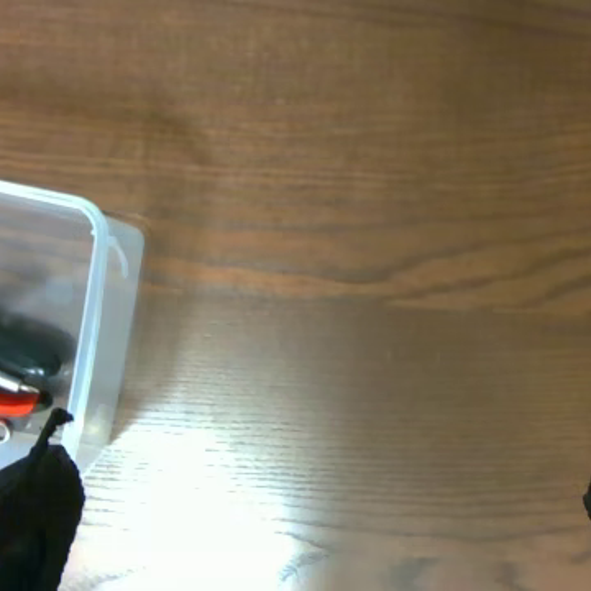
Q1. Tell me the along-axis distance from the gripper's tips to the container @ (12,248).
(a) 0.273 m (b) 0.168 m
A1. a

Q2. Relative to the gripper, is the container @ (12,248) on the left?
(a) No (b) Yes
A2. b

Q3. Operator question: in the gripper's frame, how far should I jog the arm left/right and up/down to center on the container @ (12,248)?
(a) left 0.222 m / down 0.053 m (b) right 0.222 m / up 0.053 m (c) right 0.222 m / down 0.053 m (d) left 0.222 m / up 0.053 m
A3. a

